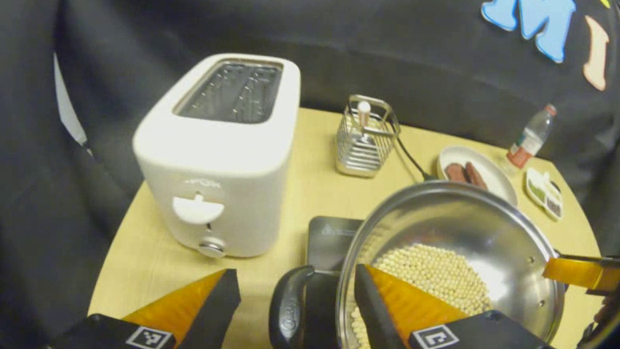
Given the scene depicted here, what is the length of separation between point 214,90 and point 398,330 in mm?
275

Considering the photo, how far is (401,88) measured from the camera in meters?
0.49

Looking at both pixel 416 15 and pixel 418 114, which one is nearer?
pixel 416 15

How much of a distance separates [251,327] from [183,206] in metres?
0.17

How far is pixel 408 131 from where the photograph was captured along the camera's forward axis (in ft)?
1.79

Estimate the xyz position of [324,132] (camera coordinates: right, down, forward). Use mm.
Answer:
(28, -90, 479)

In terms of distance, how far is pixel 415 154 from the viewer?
48.1 cm

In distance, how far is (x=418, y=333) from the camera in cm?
7.0

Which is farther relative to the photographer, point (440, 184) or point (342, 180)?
point (342, 180)

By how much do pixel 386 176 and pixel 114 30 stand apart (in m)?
0.60

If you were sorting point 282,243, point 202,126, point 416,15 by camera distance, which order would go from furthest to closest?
1. point 416,15
2. point 282,243
3. point 202,126

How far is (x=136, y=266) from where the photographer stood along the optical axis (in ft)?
0.76

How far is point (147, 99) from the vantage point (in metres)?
0.43

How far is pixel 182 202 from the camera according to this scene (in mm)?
173

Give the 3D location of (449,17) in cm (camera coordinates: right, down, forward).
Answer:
(27.8, -33.6, 34.8)

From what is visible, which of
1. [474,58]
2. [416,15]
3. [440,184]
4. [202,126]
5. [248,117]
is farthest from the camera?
[474,58]

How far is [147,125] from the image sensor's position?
6.82 inches

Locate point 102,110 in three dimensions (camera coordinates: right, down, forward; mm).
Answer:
(-476, -164, 428)

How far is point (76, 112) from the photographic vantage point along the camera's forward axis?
1.369ft

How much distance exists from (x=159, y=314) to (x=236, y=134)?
0.15 meters

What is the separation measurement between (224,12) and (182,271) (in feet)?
1.51

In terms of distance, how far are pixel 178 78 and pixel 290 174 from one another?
0.32 m

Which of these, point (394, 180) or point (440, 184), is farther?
point (394, 180)
